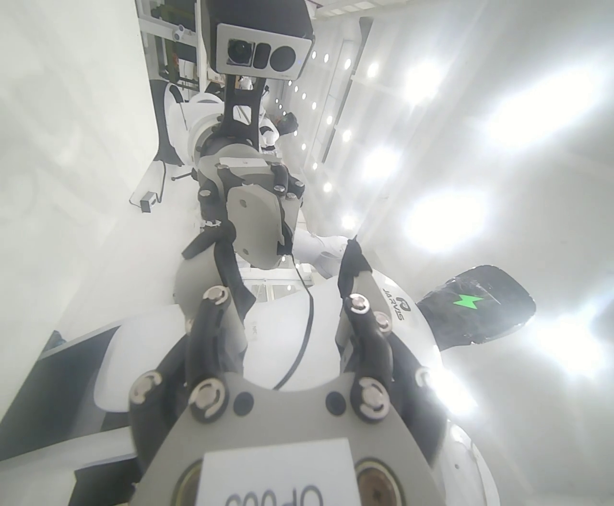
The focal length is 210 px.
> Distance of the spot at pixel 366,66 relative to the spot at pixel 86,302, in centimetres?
652.6 cm.
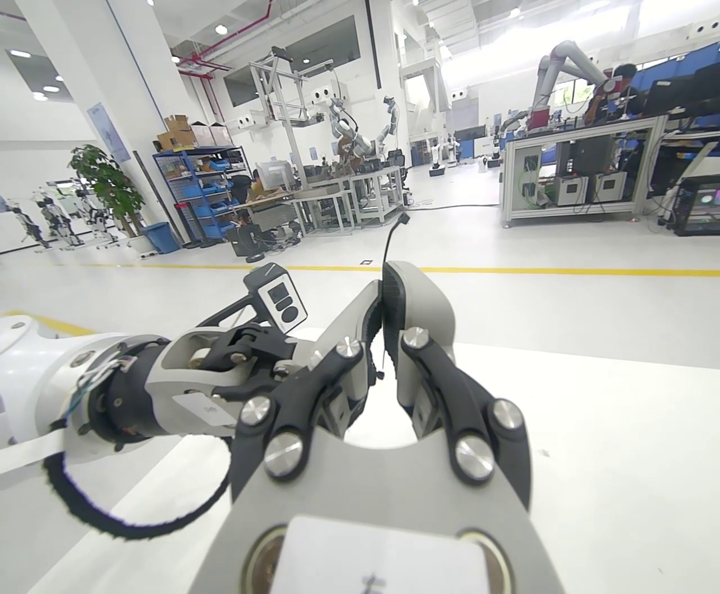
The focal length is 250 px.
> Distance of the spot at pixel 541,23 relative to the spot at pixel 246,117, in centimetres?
614.2 cm.
